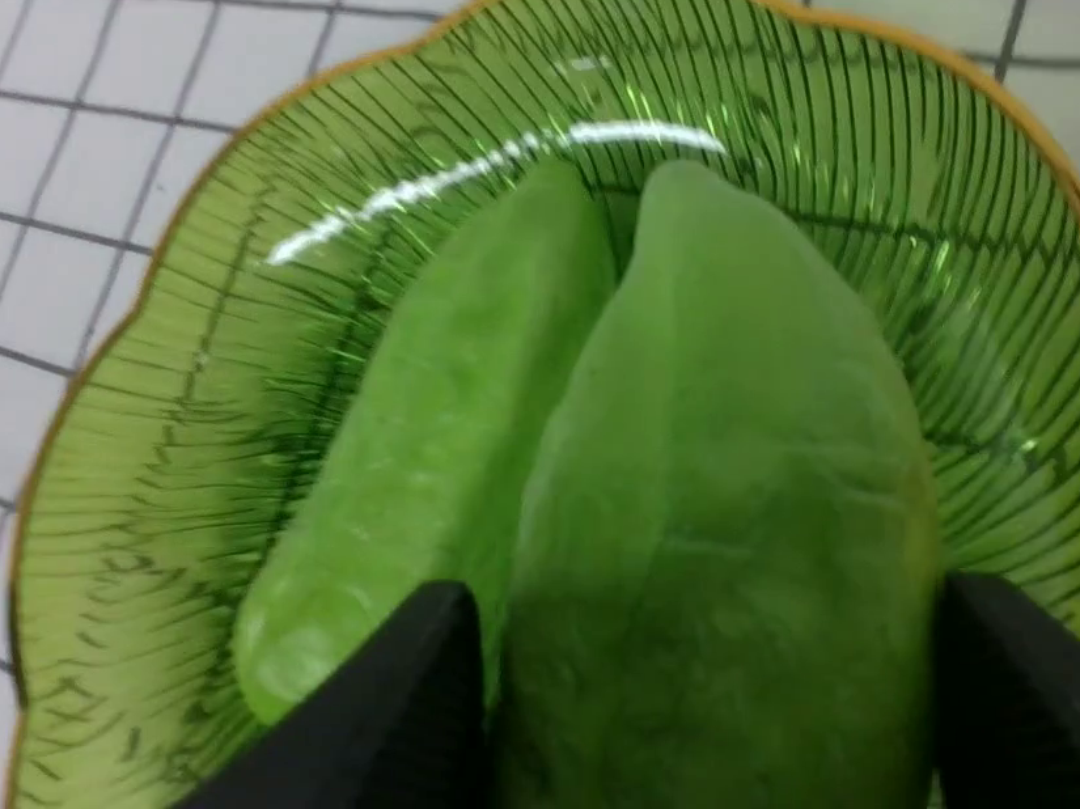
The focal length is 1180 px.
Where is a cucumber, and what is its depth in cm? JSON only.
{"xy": [728, 571], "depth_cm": 10.0}
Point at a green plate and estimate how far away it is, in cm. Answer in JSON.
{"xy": [629, 64], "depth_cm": 25.3}
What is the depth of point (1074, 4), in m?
0.25
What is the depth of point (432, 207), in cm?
28.5
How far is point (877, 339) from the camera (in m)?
0.12
